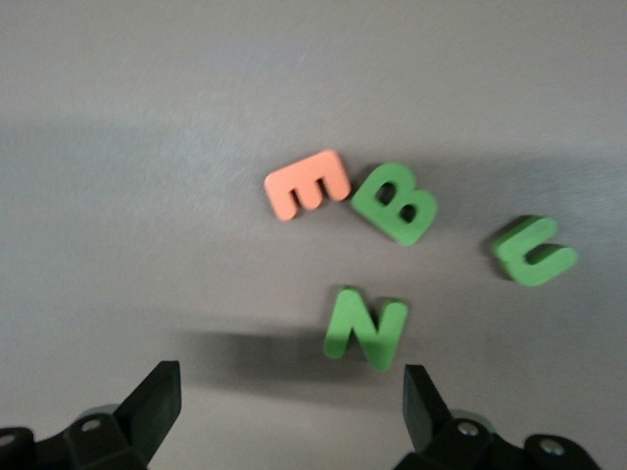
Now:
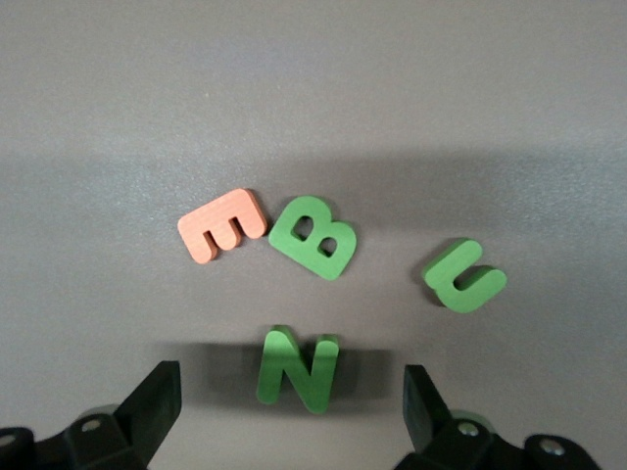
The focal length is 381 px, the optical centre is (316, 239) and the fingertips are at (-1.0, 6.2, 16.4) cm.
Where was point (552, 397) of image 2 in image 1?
[601, 374]
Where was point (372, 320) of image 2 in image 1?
[439, 287]
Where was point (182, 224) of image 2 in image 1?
[269, 181]
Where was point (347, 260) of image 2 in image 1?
[424, 228]
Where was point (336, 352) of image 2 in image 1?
[404, 315]
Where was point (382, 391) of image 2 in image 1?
[444, 353]
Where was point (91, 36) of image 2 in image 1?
out of view
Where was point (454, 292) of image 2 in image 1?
[523, 266]
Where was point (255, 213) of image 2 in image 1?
[340, 176]
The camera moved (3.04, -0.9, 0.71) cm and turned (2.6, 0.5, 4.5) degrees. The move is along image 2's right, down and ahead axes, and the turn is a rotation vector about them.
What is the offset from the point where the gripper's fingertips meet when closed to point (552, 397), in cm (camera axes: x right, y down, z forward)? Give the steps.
Match in image 1: (601, 374)
Lens distortion: small
With the camera's turn undone = (601, 374) rotated by (-2.6, -0.5, -4.5) degrees = (611, 370)
Parallax in x = 611 - 552 = 59 px
Pixels from centre = 611 - 316 = 295 px
Depth = (focal length · move right - pixels from centre · move ahead) / parallax = (381 · 3.04 - 295 · 0.71) / 59 = (1158.24 - 209.45) / 59 = 948.79 / 59 = 16.1 cm
Right of the camera ≈ 10.1 cm
Down from the camera ≈ 6.8 cm
Offset = (right, down, depth) - fingertips = (10.1, 6.8, 16.1) - (-1.0, 6.2, 16.4) = (11.1, 0.6, -0.3) cm
Would the fingertips close on that exact spot? no
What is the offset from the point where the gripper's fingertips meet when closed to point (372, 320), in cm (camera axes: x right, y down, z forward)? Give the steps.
Match in image 1: (439, 287)
Lens distortion: small
With the camera's turn undone = (439, 287) rotated by (-2.6, -0.5, -4.5) degrees = (440, 295)
Parallax in x = 440 - 372 = 68 px
Pixels from centre = 440 - 316 = 124 px
Depth = (focal length · move right - pixels from centre · move ahead) / parallax = (381 · 3.04 - 124 · 0.71) / 68 = (1158.24 - 88.04) / 68 = 1070.2 / 68 = 15.7 cm
Right of the camera = (x - centre x) · depth / focal length = (372 - 316) · 15.7 / 381 = 2.3 cm
Down from the camera = (y - centre y) · depth / focal length = (320 - 239) · 15.7 / 381 = 3.3 cm
Offset = (right, down, depth) - fingertips = (2.3, 3.3, 15.7) - (-1.0, 6.2, 16.4) = (3.3, -2.9, -0.7) cm
Would the fingertips close on that exact spot? no
